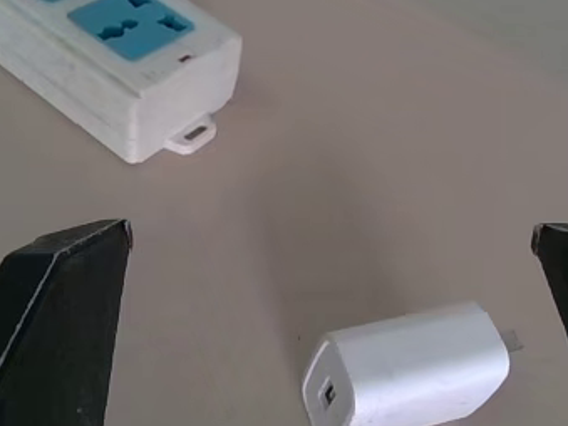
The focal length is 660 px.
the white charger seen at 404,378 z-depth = 18 centimeters.
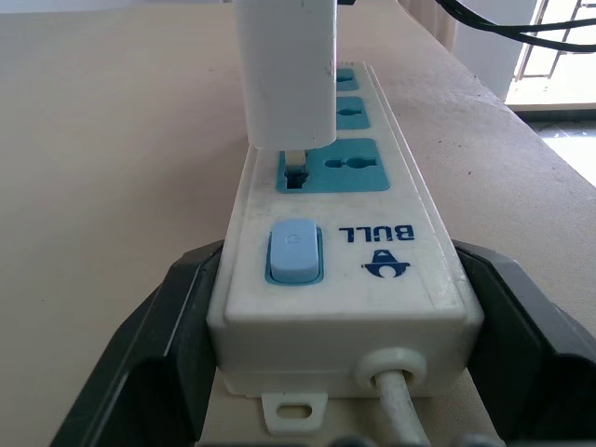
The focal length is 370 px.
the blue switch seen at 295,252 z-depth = 8 centimeters.
